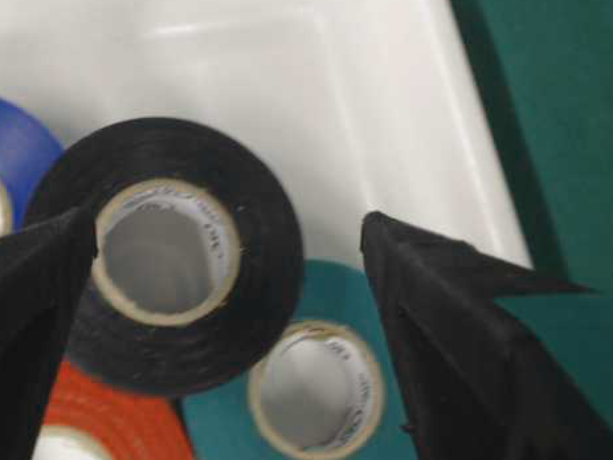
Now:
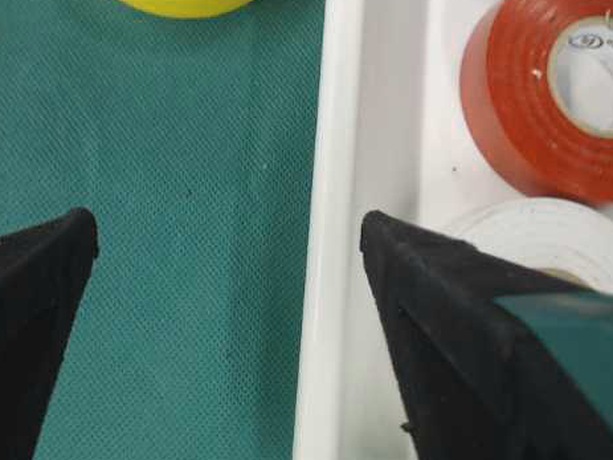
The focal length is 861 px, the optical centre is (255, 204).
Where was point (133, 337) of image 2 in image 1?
out of view
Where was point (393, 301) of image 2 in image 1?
on the gripper
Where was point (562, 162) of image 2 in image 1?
out of view
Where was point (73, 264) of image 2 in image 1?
on the gripper
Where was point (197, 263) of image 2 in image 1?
out of view
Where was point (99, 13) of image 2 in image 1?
out of view
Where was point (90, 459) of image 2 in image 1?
out of view
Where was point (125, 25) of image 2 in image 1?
out of view
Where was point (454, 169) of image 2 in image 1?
out of view
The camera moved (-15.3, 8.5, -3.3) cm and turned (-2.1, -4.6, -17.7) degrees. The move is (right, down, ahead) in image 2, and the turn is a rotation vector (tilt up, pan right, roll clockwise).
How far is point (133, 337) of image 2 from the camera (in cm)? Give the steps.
In image 1: out of view, so can't triangulate
Depth by eye ≈ 23.9 cm
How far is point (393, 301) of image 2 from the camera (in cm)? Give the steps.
In image 1: it moves with the camera, so can't triangulate
Depth by eye ≈ 14.4 cm
